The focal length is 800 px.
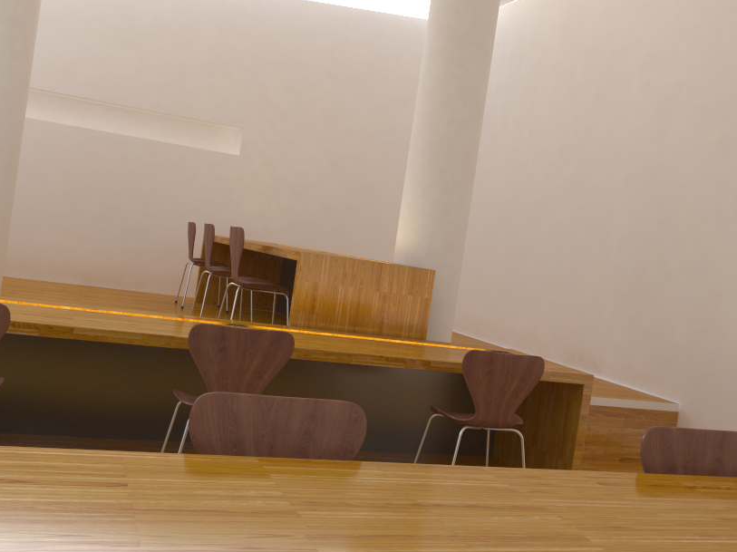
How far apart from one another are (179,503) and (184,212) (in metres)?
6.41

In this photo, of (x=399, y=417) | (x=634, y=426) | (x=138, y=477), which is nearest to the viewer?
(x=138, y=477)

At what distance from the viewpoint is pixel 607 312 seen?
5.73 metres

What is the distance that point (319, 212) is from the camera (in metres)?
7.88

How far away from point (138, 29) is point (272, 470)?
21.3ft

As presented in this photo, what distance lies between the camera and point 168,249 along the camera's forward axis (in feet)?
24.3

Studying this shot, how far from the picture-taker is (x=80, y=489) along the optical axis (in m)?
1.25

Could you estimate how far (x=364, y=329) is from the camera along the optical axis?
422cm

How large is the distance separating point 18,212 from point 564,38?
4881 mm

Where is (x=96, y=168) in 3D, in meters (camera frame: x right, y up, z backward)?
(-2.41, 0.96, -7.14)

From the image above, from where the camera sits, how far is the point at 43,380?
3.64 meters

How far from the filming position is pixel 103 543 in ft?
3.48

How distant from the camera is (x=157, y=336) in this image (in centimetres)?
309

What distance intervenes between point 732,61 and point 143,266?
508 cm

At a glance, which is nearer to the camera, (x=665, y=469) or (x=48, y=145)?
(x=665, y=469)

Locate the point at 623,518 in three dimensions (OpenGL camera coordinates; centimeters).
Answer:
(48, -45, -151)

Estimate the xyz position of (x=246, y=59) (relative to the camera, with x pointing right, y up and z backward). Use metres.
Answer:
(-1.15, 2.03, -7.52)

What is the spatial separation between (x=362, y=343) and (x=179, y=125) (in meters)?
4.54

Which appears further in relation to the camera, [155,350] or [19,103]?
[19,103]

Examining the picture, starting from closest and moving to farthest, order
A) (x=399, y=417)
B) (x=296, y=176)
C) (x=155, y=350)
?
(x=155, y=350) → (x=399, y=417) → (x=296, y=176)

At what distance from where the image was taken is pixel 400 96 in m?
8.07

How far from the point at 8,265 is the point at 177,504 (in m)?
6.38

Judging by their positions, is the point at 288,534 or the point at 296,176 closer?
the point at 288,534
